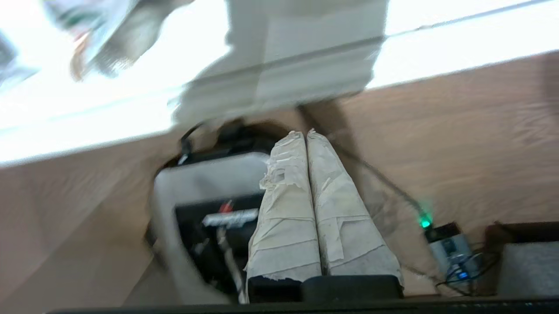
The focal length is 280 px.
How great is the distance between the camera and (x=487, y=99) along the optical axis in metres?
0.675

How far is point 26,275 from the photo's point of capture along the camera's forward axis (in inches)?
47.84

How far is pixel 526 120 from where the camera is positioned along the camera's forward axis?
2.254 ft

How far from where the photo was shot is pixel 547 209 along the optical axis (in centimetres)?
77.4

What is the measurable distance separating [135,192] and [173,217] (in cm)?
40.3

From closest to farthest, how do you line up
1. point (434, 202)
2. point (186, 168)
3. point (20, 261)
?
point (186, 168)
point (434, 202)
point (20, 261)

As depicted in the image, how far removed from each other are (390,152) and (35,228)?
1.374m

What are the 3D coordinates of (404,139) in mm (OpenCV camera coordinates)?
(334, -49, 747)

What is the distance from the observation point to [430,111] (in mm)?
704

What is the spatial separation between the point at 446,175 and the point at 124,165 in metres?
0.988

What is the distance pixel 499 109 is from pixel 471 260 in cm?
45.4

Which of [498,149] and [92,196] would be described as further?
[92,196]

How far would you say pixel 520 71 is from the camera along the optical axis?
63.7 centimetres

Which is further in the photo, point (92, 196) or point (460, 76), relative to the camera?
point (92, 196)

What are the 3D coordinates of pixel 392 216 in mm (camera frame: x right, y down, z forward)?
(347, 177, 858)

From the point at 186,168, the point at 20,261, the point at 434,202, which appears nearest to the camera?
the point at 186,168

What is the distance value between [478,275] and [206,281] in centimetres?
81.5

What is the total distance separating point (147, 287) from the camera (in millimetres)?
939

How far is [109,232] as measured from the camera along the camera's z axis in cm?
107.4

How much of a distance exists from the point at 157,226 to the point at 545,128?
997mm

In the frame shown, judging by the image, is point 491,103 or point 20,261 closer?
point 491,103

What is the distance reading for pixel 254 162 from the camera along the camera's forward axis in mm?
558

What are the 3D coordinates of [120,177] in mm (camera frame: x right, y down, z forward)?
(-538, 65, 954)
